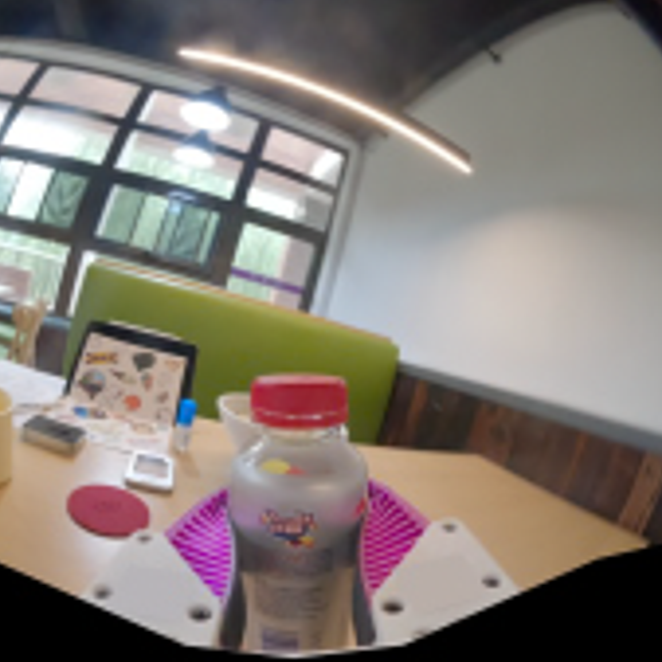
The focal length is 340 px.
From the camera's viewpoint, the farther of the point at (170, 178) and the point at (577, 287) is the point at (170, 178).
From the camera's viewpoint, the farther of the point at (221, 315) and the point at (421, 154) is the point at (421, 154).
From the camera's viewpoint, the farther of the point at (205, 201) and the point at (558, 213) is the point at (205, 201).
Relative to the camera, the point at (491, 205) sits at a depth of 1.45 m.
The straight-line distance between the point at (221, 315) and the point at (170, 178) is 2.17 m.
